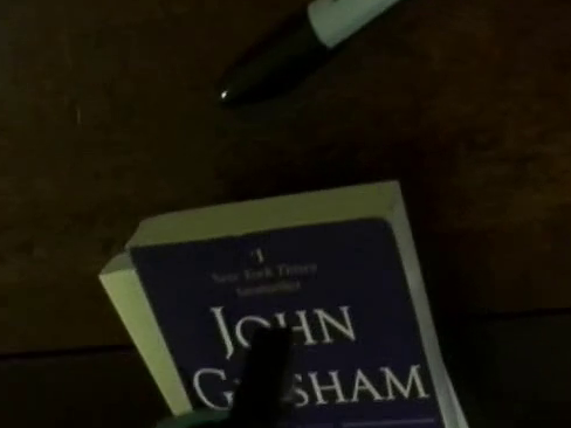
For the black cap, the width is 21 mm.
